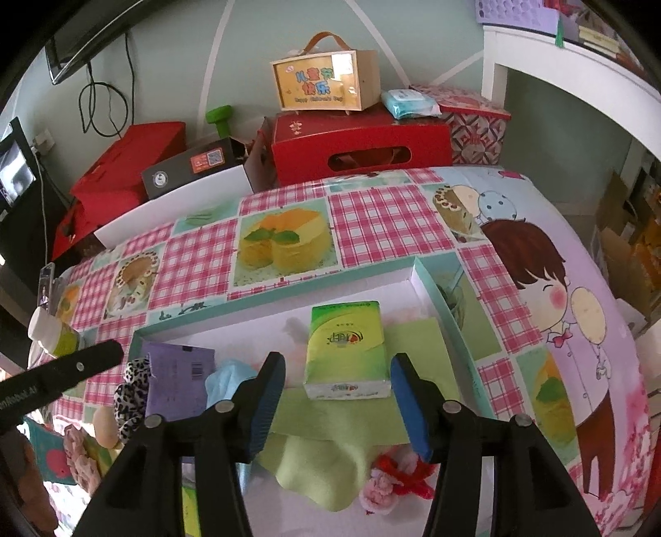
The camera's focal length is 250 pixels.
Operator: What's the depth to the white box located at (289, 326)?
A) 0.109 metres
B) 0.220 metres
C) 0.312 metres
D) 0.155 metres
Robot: B
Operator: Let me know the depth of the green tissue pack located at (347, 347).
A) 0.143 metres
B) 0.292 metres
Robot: A
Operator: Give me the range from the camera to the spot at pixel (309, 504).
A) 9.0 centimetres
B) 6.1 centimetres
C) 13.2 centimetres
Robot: C
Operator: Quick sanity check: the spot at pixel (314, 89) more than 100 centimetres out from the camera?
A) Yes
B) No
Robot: B
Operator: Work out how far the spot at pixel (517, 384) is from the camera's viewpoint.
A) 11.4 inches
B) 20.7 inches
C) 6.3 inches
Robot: C
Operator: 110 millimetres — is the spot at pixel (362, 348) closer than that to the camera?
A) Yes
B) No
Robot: B
